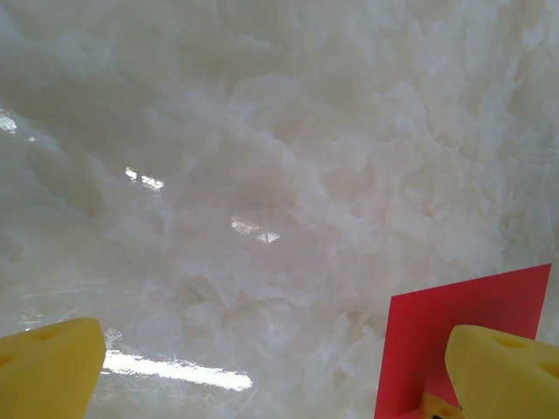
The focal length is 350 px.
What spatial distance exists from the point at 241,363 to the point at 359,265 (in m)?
0.081

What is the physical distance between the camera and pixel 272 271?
0.545 ft

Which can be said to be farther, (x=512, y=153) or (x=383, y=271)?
(x=512, y=153)

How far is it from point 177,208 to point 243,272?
0.043 metres

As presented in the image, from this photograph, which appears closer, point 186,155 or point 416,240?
point 186,155

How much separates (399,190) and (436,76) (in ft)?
0.216

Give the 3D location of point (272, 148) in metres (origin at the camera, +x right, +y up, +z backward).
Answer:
(-0.003, 0.027, -0.153)

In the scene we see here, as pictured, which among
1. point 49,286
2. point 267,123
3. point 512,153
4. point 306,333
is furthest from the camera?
point 512,153

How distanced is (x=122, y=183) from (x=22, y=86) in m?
0.043

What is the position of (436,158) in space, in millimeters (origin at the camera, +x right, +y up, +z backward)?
(92, 30, -205)

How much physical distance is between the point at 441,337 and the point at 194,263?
193 millimetres

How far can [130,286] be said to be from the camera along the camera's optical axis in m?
0.136

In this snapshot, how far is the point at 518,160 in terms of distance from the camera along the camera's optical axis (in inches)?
9.73

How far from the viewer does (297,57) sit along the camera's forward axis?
0.150 m

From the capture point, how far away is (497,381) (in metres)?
0.074

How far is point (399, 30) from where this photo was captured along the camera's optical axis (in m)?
0.174

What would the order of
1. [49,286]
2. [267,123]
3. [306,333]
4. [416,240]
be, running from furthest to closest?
[416,240] → [306,333] → [267,123] → [49,286]

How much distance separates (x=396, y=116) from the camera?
0.604ft

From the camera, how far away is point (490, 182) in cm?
23.6

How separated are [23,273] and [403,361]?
220 mm

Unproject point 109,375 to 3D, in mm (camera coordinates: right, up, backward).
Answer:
(-69, -68, -138)

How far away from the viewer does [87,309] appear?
0.425 ft

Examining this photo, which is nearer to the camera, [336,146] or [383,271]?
[336,146]
